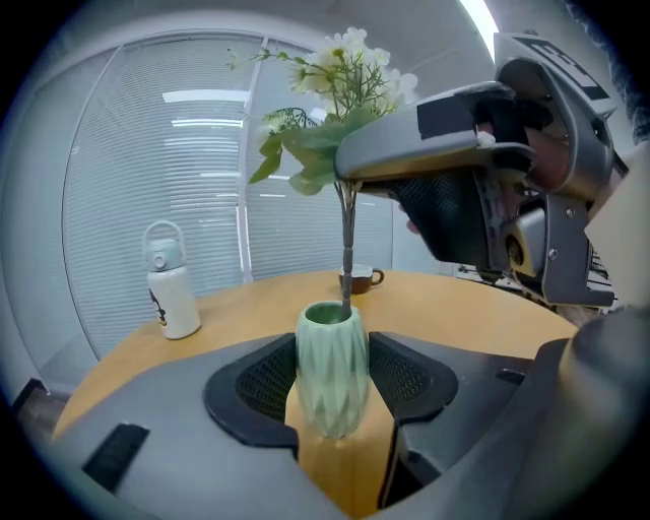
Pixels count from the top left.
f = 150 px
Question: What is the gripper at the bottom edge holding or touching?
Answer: Its jaws are closed around a pale green vase.

Question: Please tell me the depth of the spot at (300,276) as seen from the camera.
Answer: 25.1 in

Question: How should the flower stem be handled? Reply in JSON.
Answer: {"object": "flower stem", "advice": "Grip it gently and move it slowly so the stem and petals aren't damaged."}

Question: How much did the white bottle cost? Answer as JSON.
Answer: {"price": null, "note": "The photo can't show what the bottle cost."}

Question: Tell me how far into the scene the pale green ribbed vase at pixel (330,355) sits, measured from the camera.
Answer: 2.9 in

Question: camera to the spot at (437,334) distance pls
Answer: 8.6 in

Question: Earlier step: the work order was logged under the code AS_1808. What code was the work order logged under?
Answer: AS_1808

Question: Is the camera more than 7 in away from the spot at (461,325)? Answer yes or no.
Answer: yes

